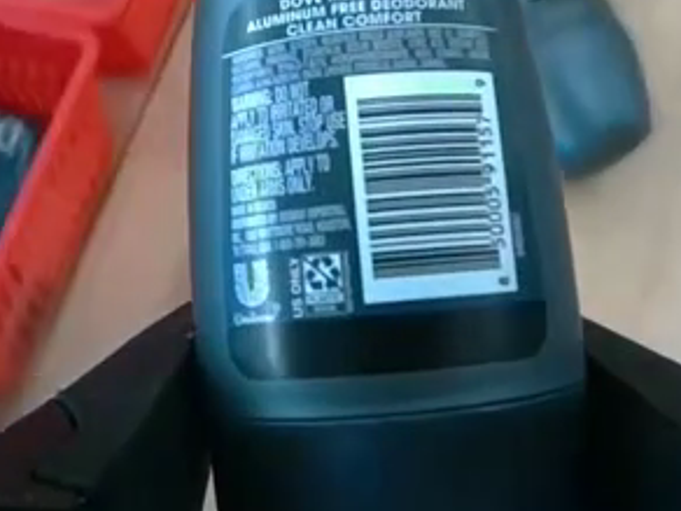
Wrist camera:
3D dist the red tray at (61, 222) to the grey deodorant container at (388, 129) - 7 in
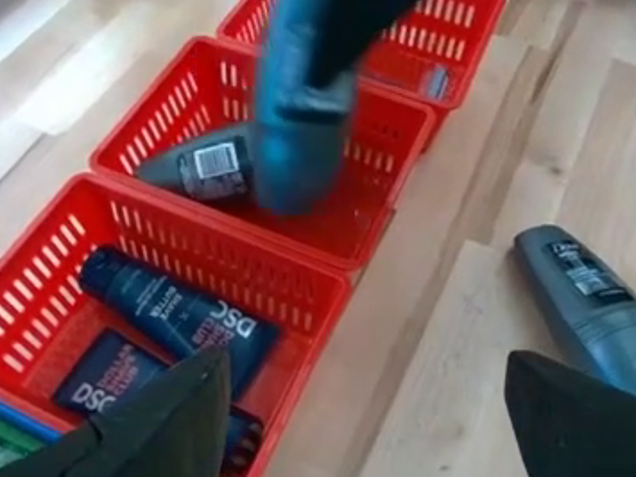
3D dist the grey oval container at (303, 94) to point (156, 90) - 5 in
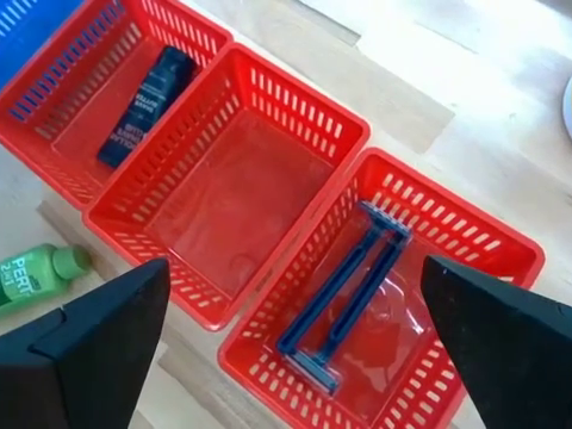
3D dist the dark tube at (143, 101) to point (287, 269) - 7 in
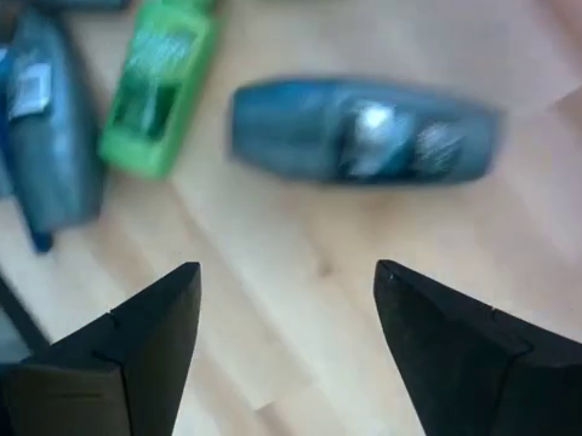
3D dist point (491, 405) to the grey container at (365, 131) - 4 in
